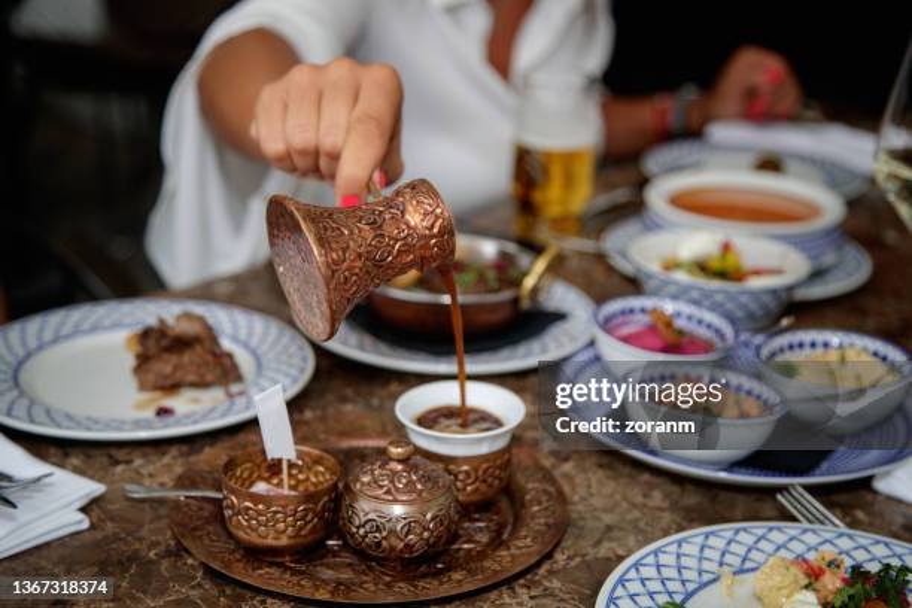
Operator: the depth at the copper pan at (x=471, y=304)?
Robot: 1.38 m
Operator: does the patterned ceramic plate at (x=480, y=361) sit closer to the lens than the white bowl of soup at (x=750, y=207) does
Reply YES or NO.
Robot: YES
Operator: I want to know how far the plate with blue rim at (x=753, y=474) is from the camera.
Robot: 1.20 m
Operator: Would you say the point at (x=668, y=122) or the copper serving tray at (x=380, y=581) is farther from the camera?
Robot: The point at (x=668, y=122)
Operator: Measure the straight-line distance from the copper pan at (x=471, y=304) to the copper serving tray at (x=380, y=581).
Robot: 0.36 m
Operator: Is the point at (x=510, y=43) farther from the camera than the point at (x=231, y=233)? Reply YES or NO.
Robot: YES
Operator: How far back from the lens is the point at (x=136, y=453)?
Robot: 1.23 m
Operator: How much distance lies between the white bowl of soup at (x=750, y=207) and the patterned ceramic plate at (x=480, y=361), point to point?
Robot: 0.46 m
